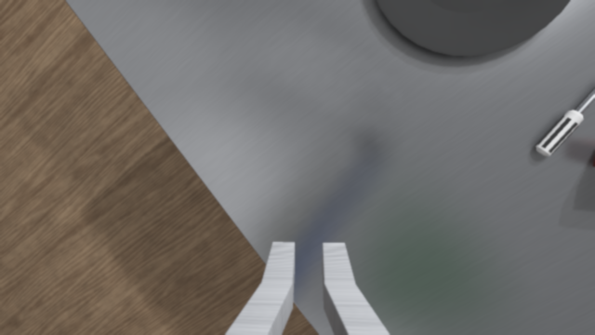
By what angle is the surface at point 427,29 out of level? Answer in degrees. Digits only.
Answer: 19
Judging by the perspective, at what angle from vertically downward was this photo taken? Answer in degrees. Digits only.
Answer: 15
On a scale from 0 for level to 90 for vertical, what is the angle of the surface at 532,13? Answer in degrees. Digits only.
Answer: 19
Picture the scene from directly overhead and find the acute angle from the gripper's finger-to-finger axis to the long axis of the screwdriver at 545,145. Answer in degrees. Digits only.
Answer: 54
